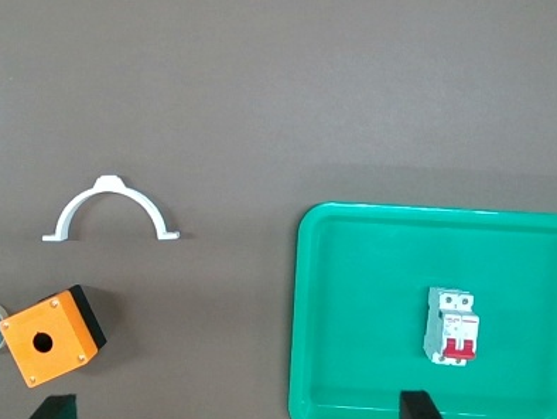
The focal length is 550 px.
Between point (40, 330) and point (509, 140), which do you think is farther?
point (509, 140)

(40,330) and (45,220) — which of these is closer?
(40,330)

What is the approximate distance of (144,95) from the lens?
1.993 ft

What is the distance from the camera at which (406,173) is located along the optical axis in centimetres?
60.9

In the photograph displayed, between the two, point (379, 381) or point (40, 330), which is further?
point (379, 381)

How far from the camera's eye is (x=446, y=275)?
24.30 inches

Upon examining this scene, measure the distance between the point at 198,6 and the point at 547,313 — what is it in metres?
0.520

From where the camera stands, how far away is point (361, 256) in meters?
0.618

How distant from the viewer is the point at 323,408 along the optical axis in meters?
0.625

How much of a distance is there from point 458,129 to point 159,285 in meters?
0.379

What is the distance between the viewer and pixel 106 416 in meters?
0.641

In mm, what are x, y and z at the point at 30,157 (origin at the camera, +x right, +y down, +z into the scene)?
(-282, -59, 616)

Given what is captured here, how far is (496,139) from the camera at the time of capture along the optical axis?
604 millimetres

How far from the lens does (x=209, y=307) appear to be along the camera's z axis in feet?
2.059

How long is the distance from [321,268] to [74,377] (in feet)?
1.037

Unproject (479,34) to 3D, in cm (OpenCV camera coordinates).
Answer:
(22.0, -19.1, 59.4)

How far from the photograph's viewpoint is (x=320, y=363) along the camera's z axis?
63.0cm

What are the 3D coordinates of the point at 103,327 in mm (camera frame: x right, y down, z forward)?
(-202, 137, 632)

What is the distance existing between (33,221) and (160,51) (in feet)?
0.794

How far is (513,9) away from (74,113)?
0.498 m

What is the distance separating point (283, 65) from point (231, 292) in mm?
260
